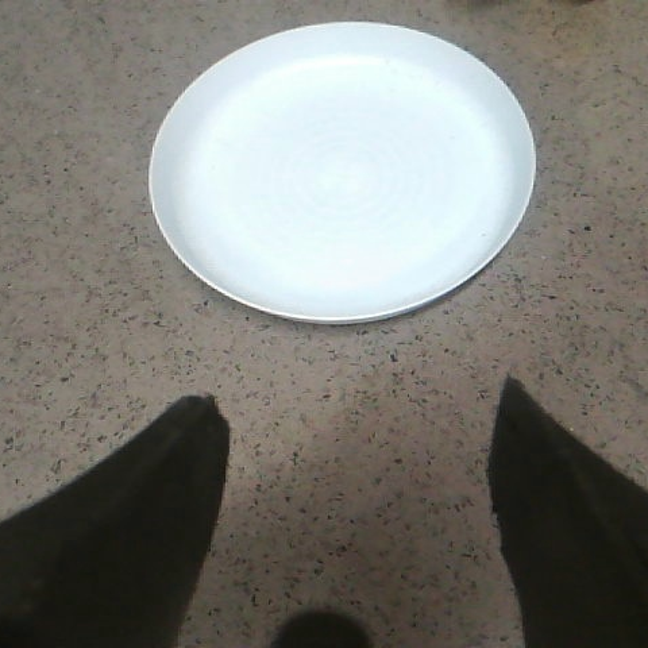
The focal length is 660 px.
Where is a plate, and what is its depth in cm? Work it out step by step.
Location: (342, 168)
Endpoints: (149, 172), (535, 172)
Apparent size = 535 - 149 = 386 px
Actual size ~ 18.3 cm
Depth = focal length * actual size / apparent size = 660 * 18.3 / 386 = 31.3 cm
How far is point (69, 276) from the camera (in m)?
0.32
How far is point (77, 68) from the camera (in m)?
0.39
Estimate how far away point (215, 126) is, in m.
0.35
